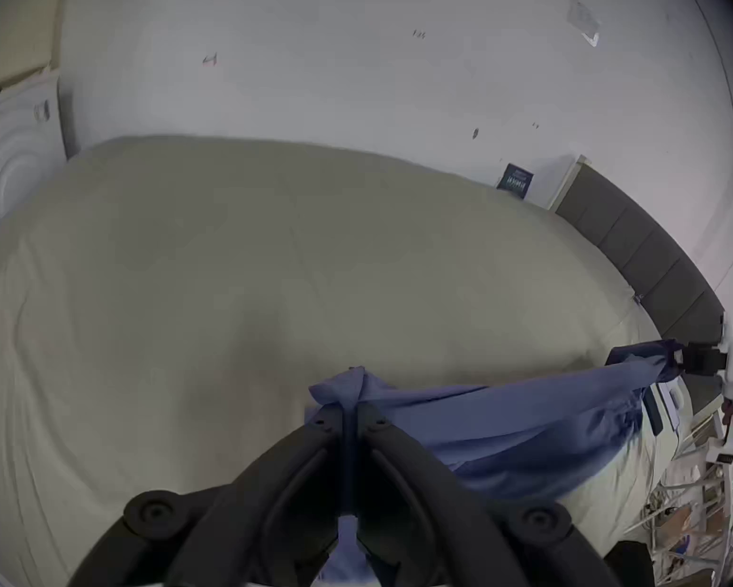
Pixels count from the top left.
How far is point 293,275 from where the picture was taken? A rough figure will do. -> 334 mm
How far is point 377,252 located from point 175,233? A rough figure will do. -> 315 mm
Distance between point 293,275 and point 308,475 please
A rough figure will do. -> 291 mm
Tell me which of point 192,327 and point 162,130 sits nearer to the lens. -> point 192,327
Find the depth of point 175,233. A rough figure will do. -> 327 mm
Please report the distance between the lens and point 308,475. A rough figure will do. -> 64 mm
